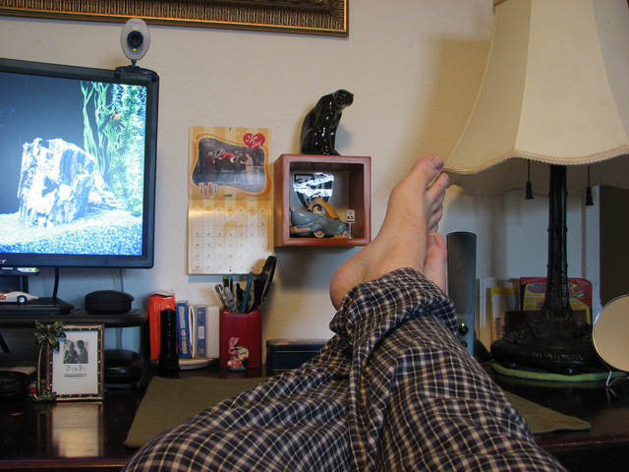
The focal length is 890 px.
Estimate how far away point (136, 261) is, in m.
1.42
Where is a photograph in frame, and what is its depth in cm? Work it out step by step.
Location: (78, 364)
Endpoints: (71, 399), (85, 324)
Apparent size = √((85 − 71)² + (399 − 324)²) = 76 px
Physical size ≈ 10.9 cm
Depth = focal length × physical size / apparent size = 890 × 10.9 / 76 = 127.6 cm
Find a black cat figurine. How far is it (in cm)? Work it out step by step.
Location: (323, 123)
Endpoints: (309, 153), (341, 89)
Apparent size = √((341 − 309)² + (153 − 89)²) = 72 px
Physical size ≈ 12.6 cm
Depth = focal length × physical size / apparent size = 890 × 12.6 / 72 = 155.8 cm
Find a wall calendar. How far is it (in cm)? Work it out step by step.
Location: (229, 200)
Endpoints: (227, 272), (229, 129)
Apparent size = √((229 − 227)² + (272 − 129)²) = 143 px
Physical size ≈ 25.9 cm
Depth = focal length × physical size / apparent size = 890 × 25.9 / 143 = 161.2 cm
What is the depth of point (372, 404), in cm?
97.8
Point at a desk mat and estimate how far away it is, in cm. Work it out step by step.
Location: (226, 388)
Endpoints: (140, 404), (588, 424)
Apparent size = √((588 − 140)² + (424 − 404)²) = 448 px
Physical size ≈ 61.9 cm
Depth = focal length × physical size / apparent size = 890 × 61.9 / 448 = 123.0 cm
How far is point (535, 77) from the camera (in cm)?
140.1
